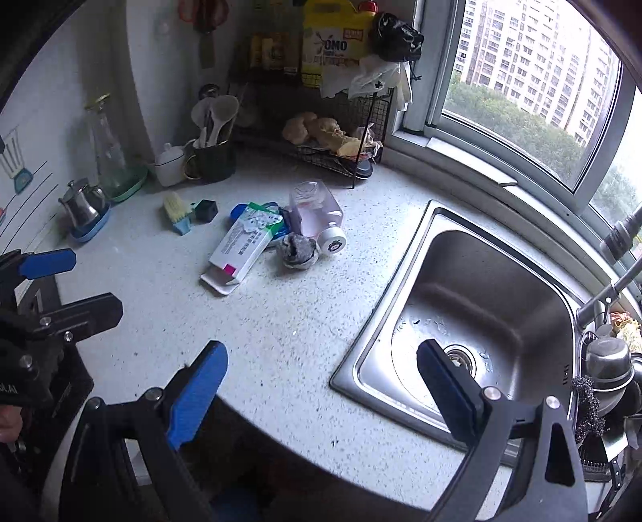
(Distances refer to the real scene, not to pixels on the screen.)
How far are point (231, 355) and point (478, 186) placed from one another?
538mm

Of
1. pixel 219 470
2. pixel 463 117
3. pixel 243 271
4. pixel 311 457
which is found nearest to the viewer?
pixel 311 457

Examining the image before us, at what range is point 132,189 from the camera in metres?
0.408

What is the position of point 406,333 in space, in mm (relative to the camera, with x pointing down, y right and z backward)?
(122, 165, -462)

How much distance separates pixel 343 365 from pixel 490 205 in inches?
17.82

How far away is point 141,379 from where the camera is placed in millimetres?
216

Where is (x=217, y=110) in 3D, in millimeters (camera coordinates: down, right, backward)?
(-326, -214, -378)

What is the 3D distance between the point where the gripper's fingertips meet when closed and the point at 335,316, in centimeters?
16.0

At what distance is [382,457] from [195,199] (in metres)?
0.504

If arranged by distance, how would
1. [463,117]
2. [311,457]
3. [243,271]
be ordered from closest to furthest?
[311,457] < [243,271] < [463,117]

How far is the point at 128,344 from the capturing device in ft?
0.782

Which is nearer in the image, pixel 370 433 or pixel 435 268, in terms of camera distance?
pixel 370 433

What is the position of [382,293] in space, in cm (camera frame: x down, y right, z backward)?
(2.7, 7.6, -31.1)

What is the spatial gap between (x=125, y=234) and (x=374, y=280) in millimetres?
458

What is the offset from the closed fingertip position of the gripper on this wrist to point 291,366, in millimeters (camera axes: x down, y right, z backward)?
(65, -37, -120)

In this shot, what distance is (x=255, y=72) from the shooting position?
1.302ft

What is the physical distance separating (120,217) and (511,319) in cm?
91.4

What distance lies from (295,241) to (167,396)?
0.895ft

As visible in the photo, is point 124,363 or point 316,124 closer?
point 124,363

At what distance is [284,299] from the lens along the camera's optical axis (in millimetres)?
298

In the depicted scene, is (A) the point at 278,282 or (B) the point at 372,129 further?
(B) the point at 372,129

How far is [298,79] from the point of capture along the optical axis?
380mm

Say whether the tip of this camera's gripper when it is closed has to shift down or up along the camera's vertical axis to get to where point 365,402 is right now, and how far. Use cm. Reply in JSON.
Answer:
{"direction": "down", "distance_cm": 9.9}

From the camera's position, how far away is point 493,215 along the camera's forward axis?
43.2cm

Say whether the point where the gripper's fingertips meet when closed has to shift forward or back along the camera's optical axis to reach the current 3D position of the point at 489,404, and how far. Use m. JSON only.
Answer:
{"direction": "back", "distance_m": 0.072}

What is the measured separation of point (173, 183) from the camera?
1.426 ft

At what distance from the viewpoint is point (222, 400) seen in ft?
0.721
